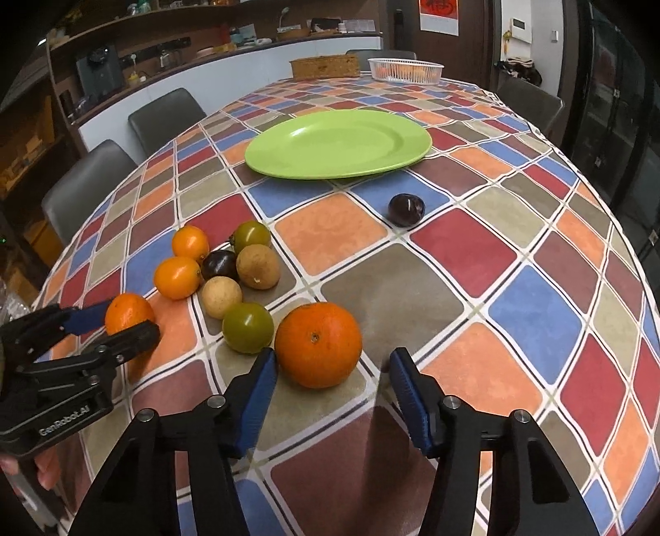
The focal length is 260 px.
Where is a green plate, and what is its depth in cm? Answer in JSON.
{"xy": [335, 144], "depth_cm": 27.8}
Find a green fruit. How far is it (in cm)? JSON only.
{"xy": [248, 326], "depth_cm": 12.4}
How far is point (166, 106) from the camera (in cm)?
73.6
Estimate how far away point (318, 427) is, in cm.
11.0
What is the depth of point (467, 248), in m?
0.168
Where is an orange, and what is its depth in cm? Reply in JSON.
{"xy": [319, 337], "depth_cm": 10.5}
